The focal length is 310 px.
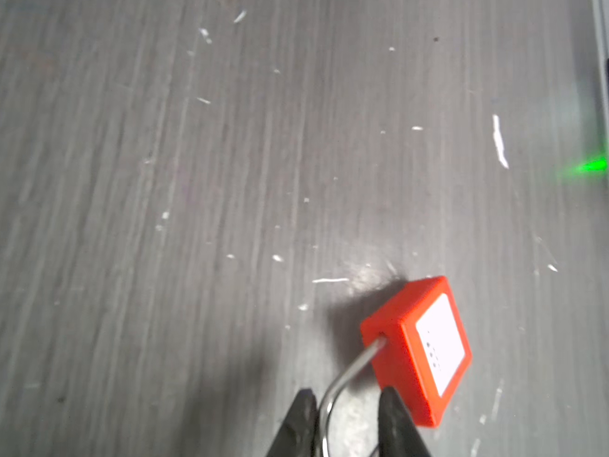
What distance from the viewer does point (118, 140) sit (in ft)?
0.372

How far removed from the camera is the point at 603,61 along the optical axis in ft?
0.900

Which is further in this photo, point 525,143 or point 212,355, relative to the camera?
point 525,143

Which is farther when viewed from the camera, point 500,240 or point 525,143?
point 525,143

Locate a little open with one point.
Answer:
(344, 398)

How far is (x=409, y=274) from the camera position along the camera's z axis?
0.487ft

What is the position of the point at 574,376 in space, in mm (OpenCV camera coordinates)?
(183, 94, 187)

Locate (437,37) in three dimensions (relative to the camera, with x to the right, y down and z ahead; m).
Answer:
(0.083, -0.110, 0.183)

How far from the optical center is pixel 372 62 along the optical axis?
6.29 inches

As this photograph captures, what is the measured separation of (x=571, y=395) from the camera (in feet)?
0.599

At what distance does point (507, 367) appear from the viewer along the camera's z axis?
0.540ft

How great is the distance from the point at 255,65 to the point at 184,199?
61mm

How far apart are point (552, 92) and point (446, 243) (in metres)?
0.177

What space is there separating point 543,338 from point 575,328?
0.040 metres

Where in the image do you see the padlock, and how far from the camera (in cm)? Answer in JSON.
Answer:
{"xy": [419, 354], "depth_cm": 10.8}

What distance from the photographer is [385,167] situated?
15.3 centimetres

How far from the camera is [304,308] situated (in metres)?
0.127

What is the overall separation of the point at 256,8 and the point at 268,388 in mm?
147

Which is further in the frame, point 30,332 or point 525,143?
point 525,143
